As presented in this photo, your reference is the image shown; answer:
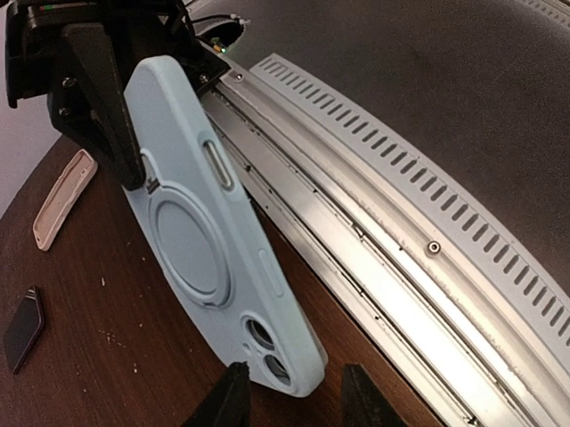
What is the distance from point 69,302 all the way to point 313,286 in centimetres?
29.1

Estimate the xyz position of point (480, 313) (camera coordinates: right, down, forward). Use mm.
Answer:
(129, 62, 172)

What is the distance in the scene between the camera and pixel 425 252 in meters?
0.199

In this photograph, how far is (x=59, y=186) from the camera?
14.18 inches

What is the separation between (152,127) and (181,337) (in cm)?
18.7

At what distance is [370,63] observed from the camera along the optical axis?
10.87 inches

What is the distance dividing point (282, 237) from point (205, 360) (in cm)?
11.8

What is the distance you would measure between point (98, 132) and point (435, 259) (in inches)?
8.76

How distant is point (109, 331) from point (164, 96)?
0.261 metres

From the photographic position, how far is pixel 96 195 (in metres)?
0.327

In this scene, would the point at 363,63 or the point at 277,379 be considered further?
the point at 363,63

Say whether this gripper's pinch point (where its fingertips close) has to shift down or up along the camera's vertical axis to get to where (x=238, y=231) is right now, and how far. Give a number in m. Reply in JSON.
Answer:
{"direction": "up", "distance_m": 0.050}

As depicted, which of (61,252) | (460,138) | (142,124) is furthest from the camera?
(61,252)

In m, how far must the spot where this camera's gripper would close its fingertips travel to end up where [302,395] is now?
0.033

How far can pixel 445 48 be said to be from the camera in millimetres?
259

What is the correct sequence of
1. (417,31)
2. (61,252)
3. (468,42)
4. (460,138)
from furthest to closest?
(61,252), (417,31), (468,42), (460,138)

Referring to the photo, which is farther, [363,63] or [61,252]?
[61,252]

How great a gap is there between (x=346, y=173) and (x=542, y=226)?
0.546ft

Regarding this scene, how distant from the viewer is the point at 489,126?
0.706 feet

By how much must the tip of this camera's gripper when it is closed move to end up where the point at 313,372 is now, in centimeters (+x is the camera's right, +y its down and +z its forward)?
(0.7, 0.7, 1.7)

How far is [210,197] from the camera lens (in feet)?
0.319

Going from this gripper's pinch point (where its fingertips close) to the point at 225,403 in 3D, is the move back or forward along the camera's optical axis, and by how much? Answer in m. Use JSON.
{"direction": "back", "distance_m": 0.027}

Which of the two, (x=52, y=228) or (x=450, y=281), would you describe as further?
(x=52, y=228)

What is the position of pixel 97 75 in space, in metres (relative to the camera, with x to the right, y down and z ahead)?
(-0.082, -0.062, 0.097)

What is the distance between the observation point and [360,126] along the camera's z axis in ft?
0.824

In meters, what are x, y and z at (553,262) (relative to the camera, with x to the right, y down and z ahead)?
(0.194, 0.030, 0.164)

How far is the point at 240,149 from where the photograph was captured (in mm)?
281
